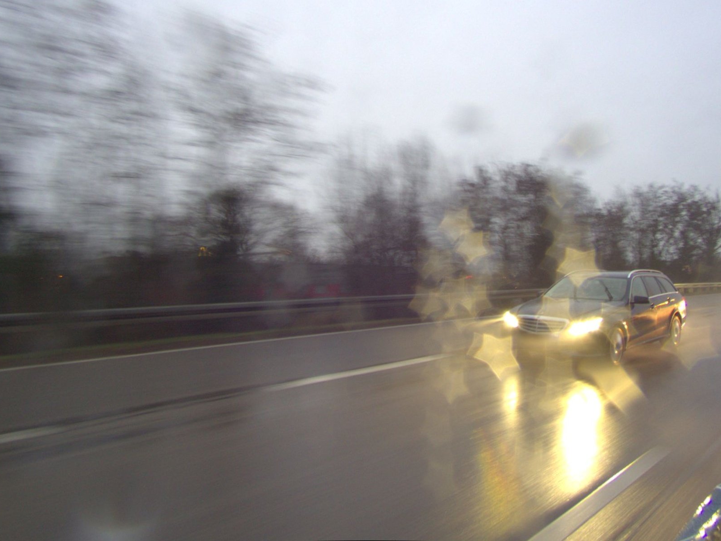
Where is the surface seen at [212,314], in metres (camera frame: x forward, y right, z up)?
(9.28, -3.05, -0.86)

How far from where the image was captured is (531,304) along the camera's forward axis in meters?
7.31

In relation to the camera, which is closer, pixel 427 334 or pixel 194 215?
pixel 427 334

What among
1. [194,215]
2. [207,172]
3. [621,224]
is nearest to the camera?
[194,215]

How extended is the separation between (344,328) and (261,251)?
15.2 ft

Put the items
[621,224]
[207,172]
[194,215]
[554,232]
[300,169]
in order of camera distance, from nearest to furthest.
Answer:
1. [194,215]
2. [207,172]
3. [300,169]
4. [554,232]
5. [621,224]

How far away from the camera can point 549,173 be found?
2434 centimetres

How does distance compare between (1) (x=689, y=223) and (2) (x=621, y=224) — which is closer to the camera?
(2) (x=621, y=224)

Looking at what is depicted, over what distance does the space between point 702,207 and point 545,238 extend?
21.4m

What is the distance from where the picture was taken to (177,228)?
37.5 ft

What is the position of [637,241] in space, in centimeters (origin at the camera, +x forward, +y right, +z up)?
(3387, 2133, 214)

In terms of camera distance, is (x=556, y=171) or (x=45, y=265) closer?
(x=45, y=265)

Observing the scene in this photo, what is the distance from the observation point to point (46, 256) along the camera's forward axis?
966cm

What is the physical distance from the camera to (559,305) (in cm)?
710

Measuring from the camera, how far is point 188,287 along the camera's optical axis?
13330 mm

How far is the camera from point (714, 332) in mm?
10237

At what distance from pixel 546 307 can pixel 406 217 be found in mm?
11498

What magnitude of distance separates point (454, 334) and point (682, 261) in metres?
45.9

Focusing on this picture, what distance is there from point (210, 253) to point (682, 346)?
10.8 m

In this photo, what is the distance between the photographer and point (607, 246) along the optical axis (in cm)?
3031

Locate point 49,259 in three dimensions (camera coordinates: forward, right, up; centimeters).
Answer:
(986, -674, 22)

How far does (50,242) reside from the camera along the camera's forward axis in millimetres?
9784

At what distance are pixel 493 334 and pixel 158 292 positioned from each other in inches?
315
